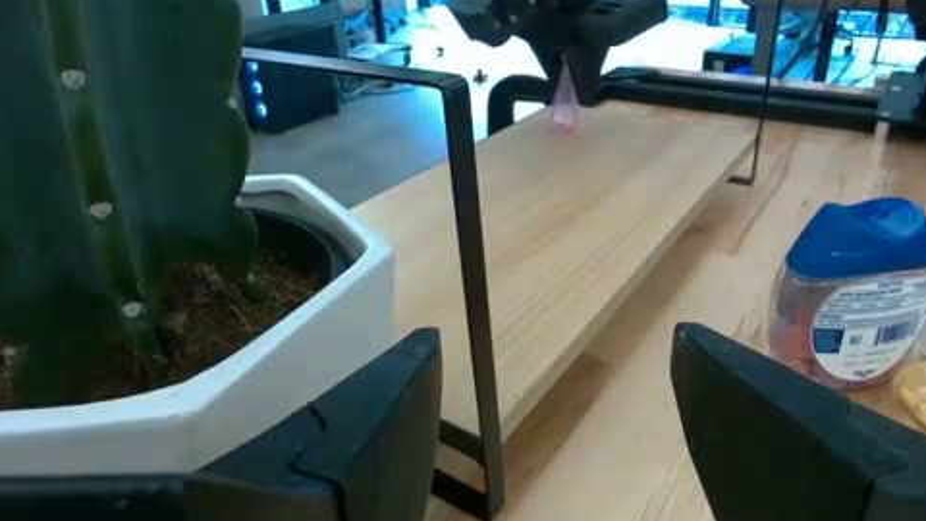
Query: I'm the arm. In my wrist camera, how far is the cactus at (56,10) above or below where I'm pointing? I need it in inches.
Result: 2.2 up
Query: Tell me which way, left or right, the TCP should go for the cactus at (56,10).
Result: left
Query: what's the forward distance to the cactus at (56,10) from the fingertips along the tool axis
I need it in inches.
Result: 0.9
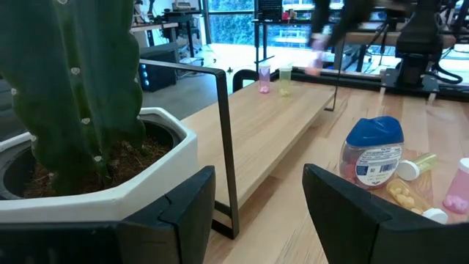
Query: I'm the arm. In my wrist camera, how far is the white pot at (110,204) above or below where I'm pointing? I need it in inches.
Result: 0.7 down
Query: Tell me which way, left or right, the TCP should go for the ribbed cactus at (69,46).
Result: left
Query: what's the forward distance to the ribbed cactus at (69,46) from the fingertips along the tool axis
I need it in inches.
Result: 0.8
